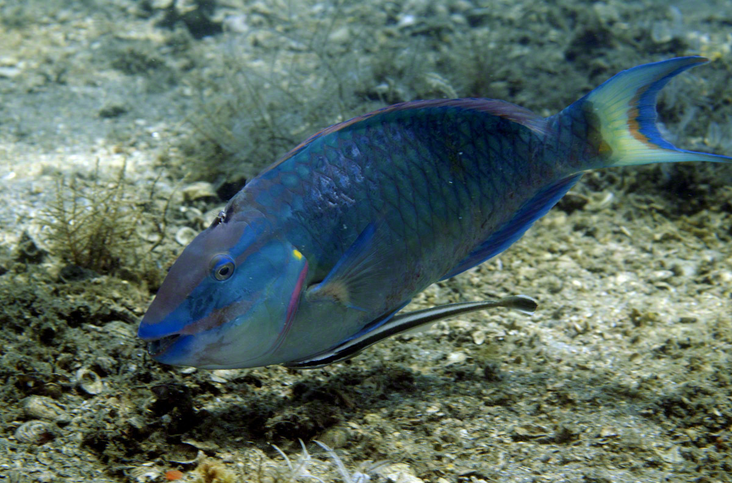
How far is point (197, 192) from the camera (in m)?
1.650
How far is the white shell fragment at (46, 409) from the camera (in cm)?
110.9
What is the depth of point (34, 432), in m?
1.088
